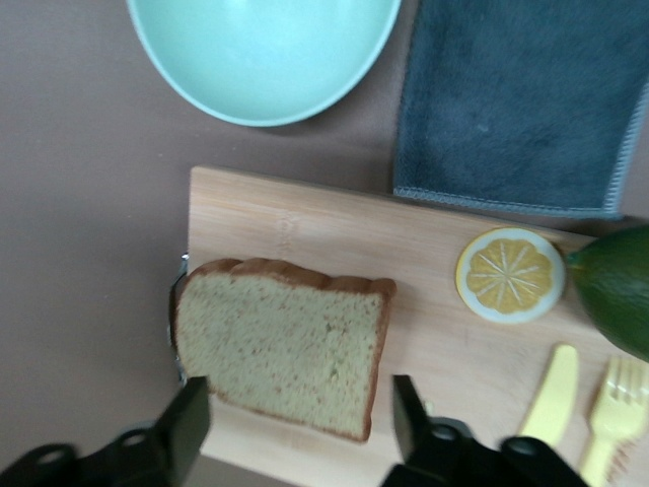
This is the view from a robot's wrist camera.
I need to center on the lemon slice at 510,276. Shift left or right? Hmm, right.
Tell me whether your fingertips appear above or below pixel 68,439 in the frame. The fingertips appear above pixel 68,439 in the frame.
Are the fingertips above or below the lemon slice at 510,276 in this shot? The fingertips appear below the lemon slice at 510,276 in the shot.
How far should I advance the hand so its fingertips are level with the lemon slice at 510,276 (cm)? The lemon slice at 510,276 is 6.5 cm ahead.
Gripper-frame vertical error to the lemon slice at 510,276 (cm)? It's 3.4 cm up in the gripper's frame.
